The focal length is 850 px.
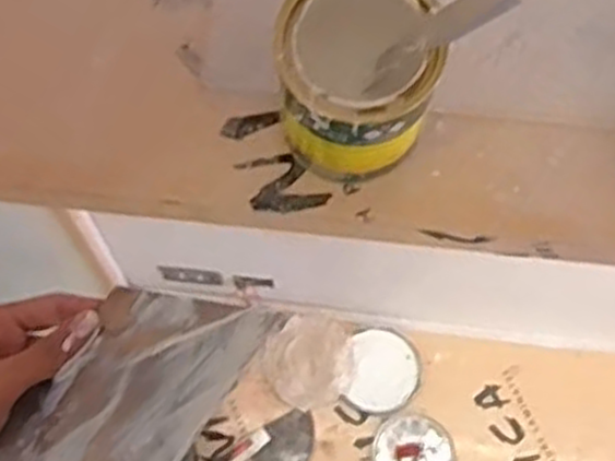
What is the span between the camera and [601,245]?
24.61 inches

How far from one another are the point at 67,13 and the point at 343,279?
1080mm

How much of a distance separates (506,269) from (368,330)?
0.297m

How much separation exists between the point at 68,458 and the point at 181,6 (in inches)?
16.40

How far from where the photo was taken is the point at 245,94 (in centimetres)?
66.7

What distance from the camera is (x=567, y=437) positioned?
1650 millimetres

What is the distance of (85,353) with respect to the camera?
417 millimetres

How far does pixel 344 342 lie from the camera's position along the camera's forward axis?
1682 millimetres

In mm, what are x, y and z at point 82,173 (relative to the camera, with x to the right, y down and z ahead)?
(-169, -43, 633)

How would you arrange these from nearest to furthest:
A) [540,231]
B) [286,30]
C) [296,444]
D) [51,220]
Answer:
[286,30], [540,231], [51,220], [296,444]

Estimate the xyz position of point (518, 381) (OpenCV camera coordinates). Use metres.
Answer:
(0.418, 0.301, 1.676)

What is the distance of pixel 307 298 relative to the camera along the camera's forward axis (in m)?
1.686

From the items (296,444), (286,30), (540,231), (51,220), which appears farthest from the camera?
(296,444)

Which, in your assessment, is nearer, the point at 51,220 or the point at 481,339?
the point at 51,220

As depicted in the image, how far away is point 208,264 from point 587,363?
774 mm

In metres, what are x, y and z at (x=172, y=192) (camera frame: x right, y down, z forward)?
(-0.102, -0.028, 0.633)

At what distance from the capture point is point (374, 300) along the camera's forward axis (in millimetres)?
1691

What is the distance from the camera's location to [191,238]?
1.617 meters

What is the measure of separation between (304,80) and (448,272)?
1203 millimetres

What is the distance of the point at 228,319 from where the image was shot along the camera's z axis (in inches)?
16.02

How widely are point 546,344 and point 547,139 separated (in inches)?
44.23

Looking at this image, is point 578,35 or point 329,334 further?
point 329,334

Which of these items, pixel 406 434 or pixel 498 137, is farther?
pixel 406 434
